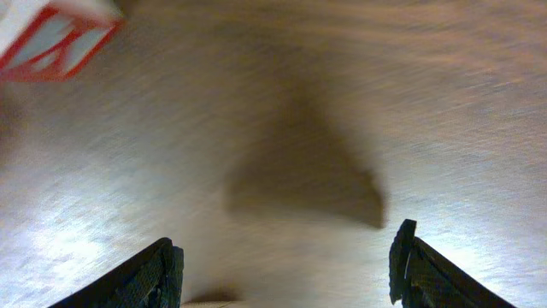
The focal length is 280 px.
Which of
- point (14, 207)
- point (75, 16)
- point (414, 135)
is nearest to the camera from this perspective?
point (75, 16)

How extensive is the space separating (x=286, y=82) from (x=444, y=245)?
8.7cm

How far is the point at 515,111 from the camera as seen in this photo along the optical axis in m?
0.093

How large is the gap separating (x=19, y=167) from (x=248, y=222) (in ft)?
0.318

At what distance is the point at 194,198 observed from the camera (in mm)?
110

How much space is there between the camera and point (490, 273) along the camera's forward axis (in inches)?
4.29

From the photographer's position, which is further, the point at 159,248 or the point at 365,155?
the point at 365,155

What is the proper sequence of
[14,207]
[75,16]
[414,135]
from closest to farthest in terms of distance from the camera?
1. [75,16]
2. [414,135]
3. [14,207]

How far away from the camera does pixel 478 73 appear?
9.1 cm

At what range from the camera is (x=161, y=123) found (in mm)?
104

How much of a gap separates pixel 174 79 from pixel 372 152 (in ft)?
0.249

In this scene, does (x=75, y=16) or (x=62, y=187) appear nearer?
(x=75, y=16)

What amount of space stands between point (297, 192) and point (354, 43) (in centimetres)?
5.6

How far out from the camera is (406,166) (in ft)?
0.331

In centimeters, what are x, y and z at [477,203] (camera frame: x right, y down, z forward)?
(7.7, 1.9, 10.2)

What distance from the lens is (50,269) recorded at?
0.409 feet

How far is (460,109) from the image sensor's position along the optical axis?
0.094m

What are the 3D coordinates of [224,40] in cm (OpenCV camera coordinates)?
(-1.6, -3.8, 9.5)

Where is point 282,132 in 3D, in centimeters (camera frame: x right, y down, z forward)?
(0.4, -0.8, 10.1)

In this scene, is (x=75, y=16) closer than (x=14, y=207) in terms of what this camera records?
Yes

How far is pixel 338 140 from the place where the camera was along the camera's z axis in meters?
0.100

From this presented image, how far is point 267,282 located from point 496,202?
0.308ft
